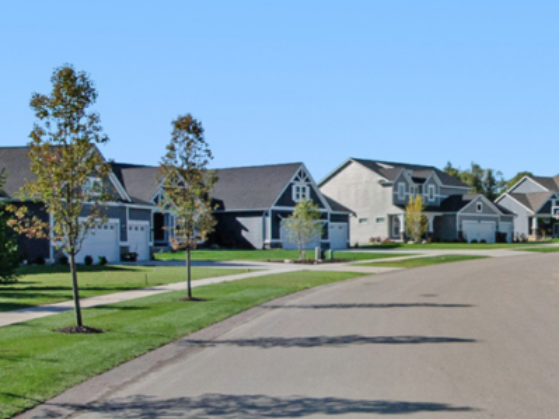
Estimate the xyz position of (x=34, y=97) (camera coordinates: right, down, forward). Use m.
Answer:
(-5.31, -2.42, 17.99)

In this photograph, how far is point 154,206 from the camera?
172 ft

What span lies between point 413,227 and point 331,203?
360 inches

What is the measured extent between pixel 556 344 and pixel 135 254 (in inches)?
1437

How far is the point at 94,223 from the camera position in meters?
19.3

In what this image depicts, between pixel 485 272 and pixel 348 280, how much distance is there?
6.87 meters

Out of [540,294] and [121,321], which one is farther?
[540,294]

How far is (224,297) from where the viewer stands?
26391 millimetres

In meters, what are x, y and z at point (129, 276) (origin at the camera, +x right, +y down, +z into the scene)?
(-6.27, 2.81, 35.55)

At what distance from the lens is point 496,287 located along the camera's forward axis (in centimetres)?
3009

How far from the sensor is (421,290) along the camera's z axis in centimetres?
2949

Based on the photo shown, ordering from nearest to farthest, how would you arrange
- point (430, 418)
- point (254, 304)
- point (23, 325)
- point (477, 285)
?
point (430, 418) < point (23, 325) < point (254, 304) < point (477, 285)

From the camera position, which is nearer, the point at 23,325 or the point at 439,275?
the point at 23,325

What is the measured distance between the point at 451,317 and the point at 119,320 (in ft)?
25.8

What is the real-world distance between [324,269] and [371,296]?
15.6 metres

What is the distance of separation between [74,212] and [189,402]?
850cm

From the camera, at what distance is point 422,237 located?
77571mm

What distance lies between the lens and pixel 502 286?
101ft

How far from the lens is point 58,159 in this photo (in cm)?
1788

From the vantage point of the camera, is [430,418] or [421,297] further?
[421,297]

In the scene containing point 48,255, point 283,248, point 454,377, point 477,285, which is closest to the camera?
point 454,377

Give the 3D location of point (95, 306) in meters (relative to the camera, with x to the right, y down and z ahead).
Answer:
(-4.93, 2.60, 22.82)

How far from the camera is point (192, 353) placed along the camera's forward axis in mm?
15213
